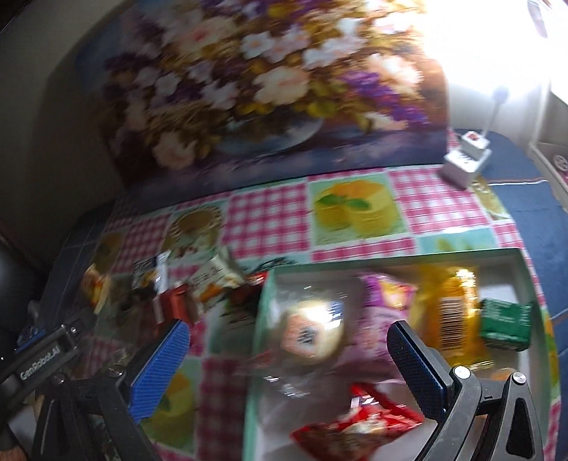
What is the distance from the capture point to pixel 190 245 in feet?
1.108

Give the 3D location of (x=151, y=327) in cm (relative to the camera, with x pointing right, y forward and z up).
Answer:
(-18.0, 26.5, -12.8)

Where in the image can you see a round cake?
(309, 330)

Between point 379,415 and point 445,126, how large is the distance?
0.379m

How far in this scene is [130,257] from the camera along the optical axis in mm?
366

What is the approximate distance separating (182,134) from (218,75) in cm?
11.3

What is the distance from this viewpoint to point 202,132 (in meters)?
0.335

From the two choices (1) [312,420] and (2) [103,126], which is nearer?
(1) [312,420]

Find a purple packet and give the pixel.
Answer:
(383, 300)

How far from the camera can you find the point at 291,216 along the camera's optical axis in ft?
1.047

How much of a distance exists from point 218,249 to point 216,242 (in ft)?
0.050

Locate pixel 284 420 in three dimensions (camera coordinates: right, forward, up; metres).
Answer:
(0.000, 0.164, -0.170)

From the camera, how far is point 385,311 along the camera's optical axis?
169 millimetres

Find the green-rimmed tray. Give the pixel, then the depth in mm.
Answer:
[398,259], 211 mm

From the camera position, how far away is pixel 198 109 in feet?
1.025

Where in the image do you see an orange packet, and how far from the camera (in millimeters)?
(452, 315), 147 millimeters

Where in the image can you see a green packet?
(507, 323)

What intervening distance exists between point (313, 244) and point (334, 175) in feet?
0.428

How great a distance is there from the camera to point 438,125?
0.279 meters

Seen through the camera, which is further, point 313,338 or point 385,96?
point 385,96

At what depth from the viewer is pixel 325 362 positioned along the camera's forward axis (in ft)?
0.528

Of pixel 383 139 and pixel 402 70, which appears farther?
pixel 383 139

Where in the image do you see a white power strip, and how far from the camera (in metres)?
(466, 160), 0.265 metres
